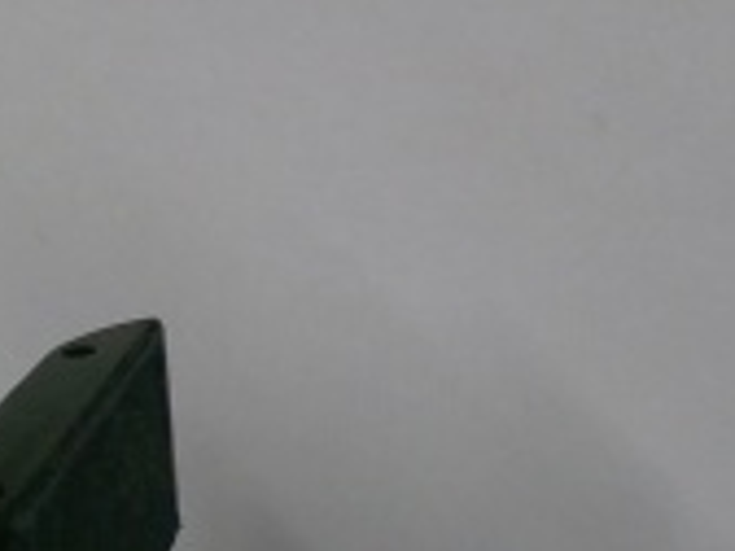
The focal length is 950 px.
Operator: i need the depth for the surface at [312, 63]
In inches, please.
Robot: About 7.7 in from the camera.
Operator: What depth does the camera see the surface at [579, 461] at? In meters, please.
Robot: I'd say 0.167 m.
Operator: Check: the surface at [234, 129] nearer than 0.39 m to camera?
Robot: Yes.
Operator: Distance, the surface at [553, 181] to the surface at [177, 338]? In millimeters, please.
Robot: It's about 89 mm.
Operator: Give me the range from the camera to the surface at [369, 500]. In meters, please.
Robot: It's roughly 0.151 m from the lens.
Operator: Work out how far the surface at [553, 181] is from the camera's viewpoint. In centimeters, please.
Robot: It's roughly 20.1 cm from the lens.
